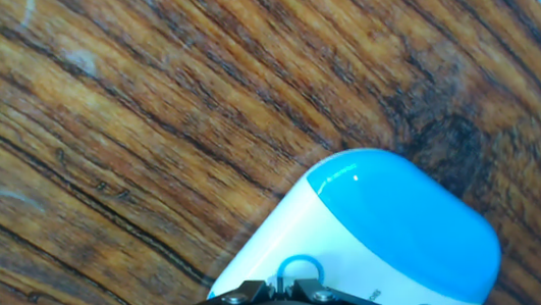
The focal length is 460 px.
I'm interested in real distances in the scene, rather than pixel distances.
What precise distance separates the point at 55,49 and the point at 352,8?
0.475ft

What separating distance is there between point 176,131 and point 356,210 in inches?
4.16

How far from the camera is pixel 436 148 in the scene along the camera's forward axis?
0.898 feet

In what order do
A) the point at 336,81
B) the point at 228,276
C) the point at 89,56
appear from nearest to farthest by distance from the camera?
the point at 89,56 → the point at 336,81 → the point at 228,276

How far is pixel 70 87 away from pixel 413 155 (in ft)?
0.627

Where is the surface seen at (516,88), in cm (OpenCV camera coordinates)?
(14.4, -3.8, 26.6)

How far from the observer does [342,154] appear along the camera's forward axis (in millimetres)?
255

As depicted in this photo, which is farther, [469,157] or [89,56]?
[469,157]

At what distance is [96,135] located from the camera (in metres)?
0.241

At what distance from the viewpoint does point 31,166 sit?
0.243 metres

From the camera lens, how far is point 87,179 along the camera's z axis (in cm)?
24.9

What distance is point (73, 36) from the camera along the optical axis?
221 mm

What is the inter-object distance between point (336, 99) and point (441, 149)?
7.6cm

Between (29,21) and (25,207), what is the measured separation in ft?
0.319

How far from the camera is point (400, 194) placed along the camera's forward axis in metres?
0.254

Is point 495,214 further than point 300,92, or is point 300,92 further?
point 495,214

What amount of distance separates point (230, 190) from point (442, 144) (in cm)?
12.9

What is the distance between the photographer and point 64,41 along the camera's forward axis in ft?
0.728

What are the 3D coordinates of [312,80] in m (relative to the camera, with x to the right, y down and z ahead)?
(0.022, -0.039, 0.245)

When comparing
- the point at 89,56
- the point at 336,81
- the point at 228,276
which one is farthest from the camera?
the point at 228,276

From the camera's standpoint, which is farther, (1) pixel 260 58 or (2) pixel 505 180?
(2) pixel 505 180

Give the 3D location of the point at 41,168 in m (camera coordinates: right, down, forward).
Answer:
(-0.118, 0.008, 0.244)

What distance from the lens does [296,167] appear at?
0.862ft
